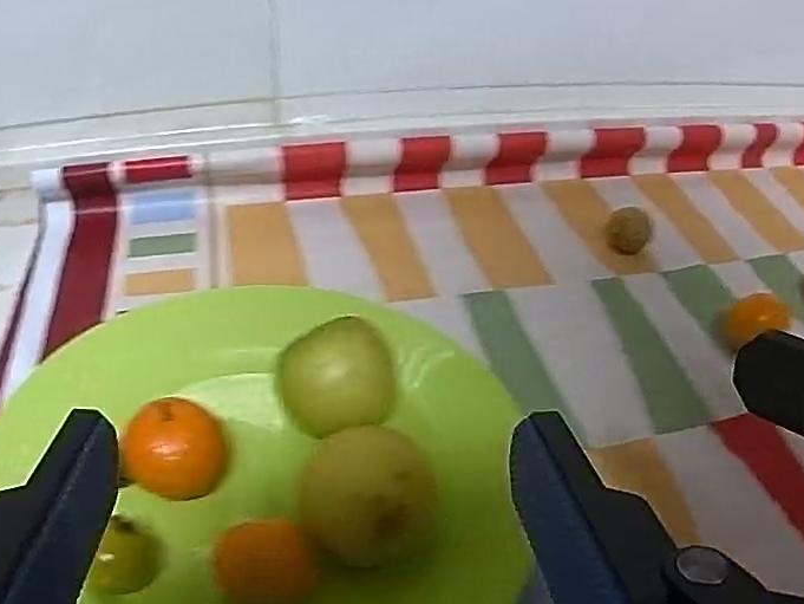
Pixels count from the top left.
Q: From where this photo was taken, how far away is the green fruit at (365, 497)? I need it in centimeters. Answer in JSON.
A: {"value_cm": 22.0}
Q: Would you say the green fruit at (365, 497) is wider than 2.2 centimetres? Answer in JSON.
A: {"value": true}
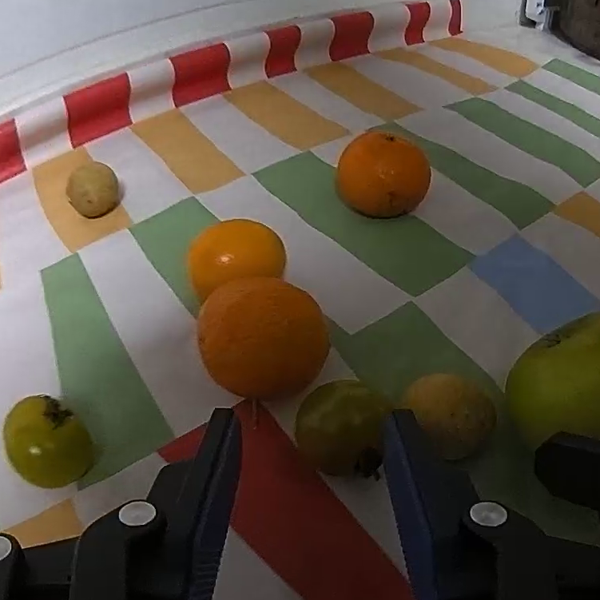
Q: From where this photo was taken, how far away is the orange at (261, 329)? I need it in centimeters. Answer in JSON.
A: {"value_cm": 13.7}
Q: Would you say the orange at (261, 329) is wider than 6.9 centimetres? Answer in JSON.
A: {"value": false}
